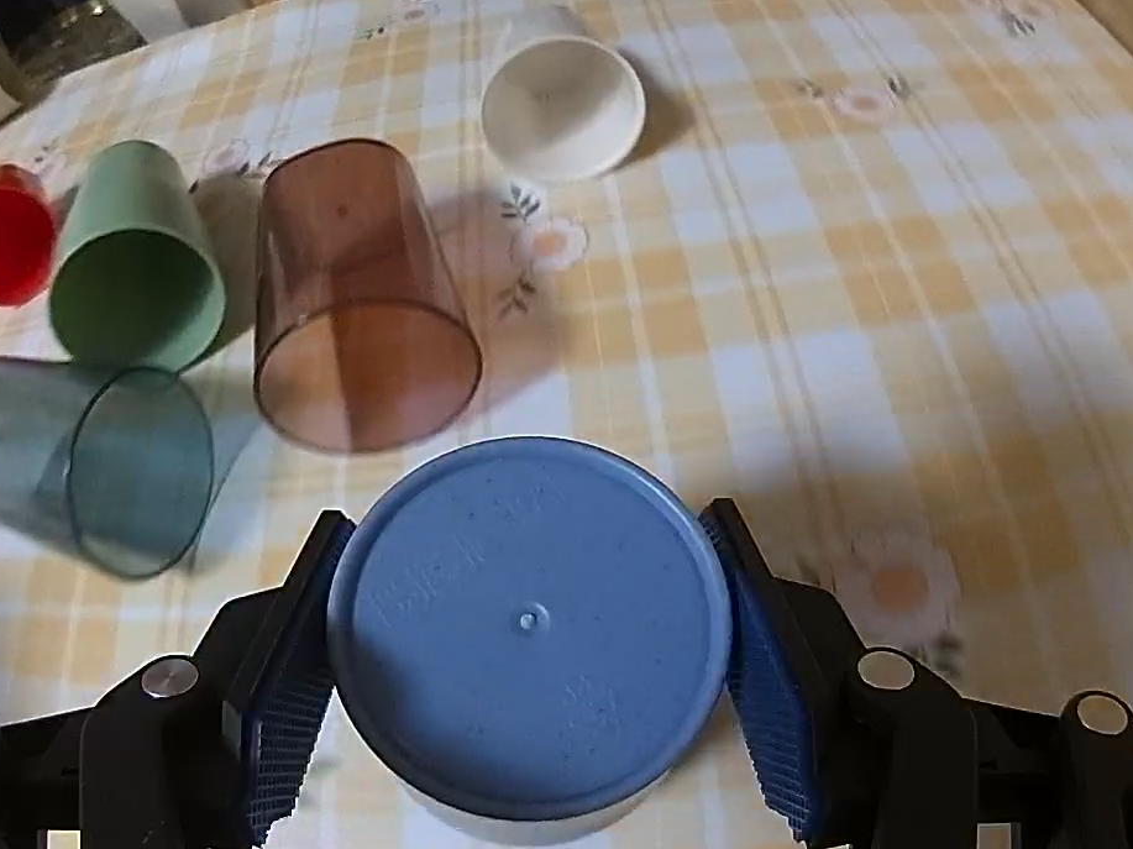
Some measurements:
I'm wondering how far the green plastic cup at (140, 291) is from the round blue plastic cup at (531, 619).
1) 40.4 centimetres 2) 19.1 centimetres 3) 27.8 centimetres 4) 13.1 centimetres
3
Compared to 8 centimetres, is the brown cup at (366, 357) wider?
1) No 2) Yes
1
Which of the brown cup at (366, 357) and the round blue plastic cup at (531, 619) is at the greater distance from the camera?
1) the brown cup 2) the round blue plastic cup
1
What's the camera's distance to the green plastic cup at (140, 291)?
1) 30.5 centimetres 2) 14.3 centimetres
1
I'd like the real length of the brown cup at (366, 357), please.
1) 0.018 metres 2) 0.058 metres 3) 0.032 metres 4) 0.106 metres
4
